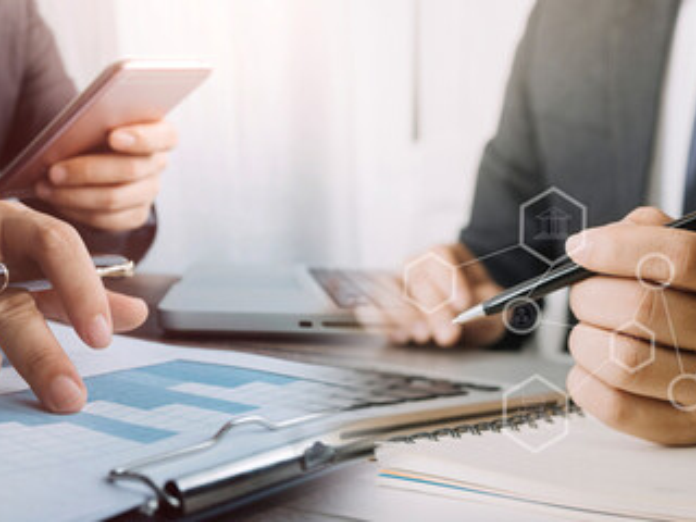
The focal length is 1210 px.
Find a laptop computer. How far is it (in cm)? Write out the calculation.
Position in the image: (270, 299)
Endpoints: (159, 303), (396, 296)
Span in the image = √((396 − 159)² + (303 − 296)²) = 237 px
Actual span ≈ 12.7 cm
Depth = focal length × actual span / span in the image = 1210 × 12.7 / 237 = 64.8 cm
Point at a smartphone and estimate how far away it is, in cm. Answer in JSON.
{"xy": [101, 116], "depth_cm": 56.9}
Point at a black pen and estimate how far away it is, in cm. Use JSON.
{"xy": [686, 222], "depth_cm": 49.6}
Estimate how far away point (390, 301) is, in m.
0.666
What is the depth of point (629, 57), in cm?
66.2
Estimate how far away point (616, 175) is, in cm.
65.7
